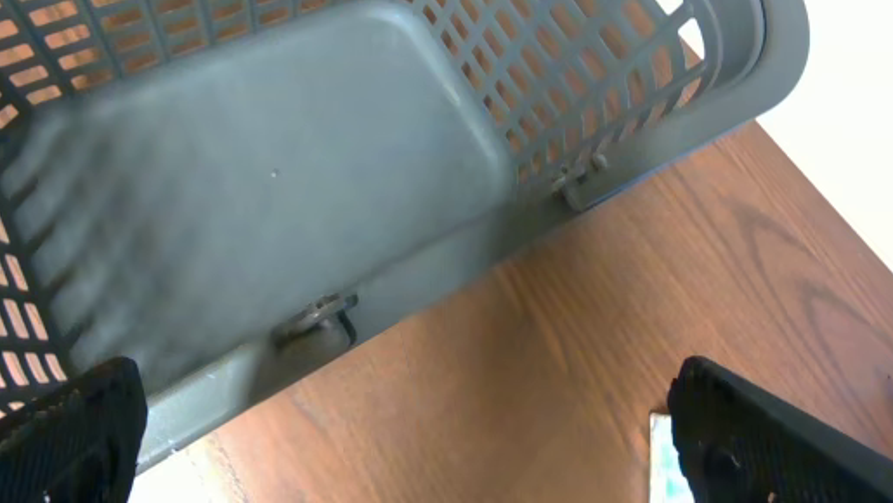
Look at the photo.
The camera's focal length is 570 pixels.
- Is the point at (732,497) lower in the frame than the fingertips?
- yes
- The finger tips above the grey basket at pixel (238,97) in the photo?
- no
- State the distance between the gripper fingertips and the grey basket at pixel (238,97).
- approximately 40.7 cm
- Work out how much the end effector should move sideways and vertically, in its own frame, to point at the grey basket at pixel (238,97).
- left: 13.5 cm, down: 6.2 cm
